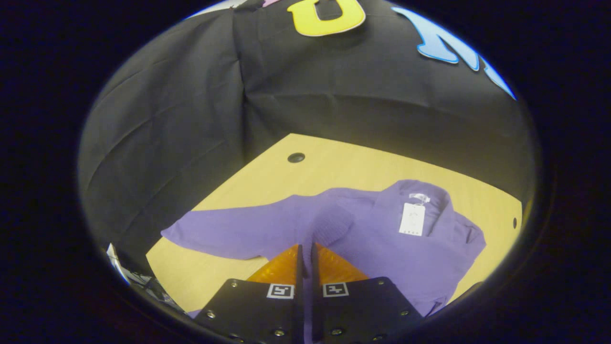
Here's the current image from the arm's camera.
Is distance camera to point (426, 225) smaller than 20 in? Yes.
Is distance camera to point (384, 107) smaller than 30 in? Yes.
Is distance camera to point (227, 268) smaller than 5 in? No.
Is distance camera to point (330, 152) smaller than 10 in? No.
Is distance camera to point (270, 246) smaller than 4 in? No.
